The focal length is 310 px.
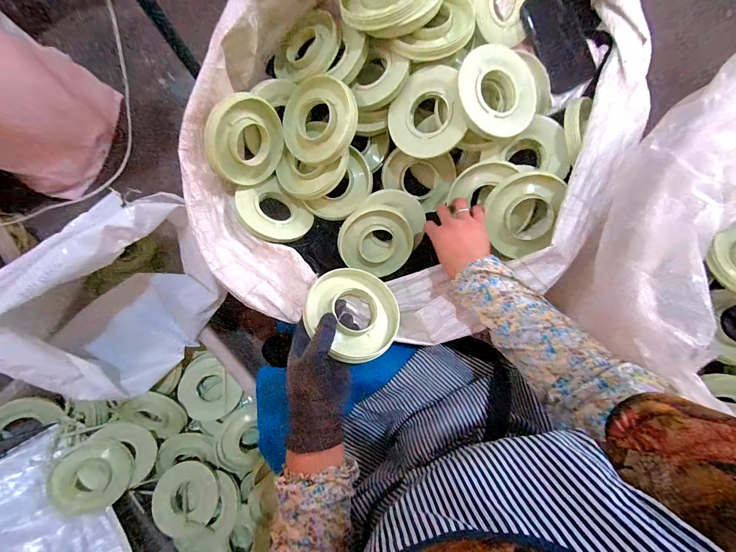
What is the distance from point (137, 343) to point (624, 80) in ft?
3.204

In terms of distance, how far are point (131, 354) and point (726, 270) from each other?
43.53 inches

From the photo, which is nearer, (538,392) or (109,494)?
(538,392)

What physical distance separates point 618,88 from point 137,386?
0.967 metres

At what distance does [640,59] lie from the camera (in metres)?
0.476

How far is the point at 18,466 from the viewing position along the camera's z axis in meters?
0.601

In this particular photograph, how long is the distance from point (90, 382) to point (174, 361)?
0.144 m

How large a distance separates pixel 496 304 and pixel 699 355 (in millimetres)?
187

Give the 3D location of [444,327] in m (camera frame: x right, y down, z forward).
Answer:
(0.113, 0.076, 0.466)

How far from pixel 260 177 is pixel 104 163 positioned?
0.795 m

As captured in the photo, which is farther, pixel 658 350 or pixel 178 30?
pixel 178 30

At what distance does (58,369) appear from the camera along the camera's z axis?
0.489m

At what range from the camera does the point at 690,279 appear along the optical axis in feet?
1.033

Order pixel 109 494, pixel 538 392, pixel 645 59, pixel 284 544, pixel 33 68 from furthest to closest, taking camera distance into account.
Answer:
1. pixel 33 68
2. pixel 109 494
3. pixel 645 59
4. pixel 538 392
5. pixel 284 544

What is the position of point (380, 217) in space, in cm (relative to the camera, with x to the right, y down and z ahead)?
(2.2, -10.2, 54.2)

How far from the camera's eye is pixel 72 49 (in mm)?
1240

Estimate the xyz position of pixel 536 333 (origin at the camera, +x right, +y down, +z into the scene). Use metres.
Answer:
(0.205, 0.070, 0.383)

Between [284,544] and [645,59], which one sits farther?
[645,59]

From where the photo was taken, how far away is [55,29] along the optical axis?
1.169 meters

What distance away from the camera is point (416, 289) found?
0.516 m

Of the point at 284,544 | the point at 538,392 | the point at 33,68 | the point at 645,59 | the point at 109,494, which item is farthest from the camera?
the point at 33,68

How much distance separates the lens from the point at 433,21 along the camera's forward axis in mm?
467

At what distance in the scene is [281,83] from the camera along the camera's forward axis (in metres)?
0.490
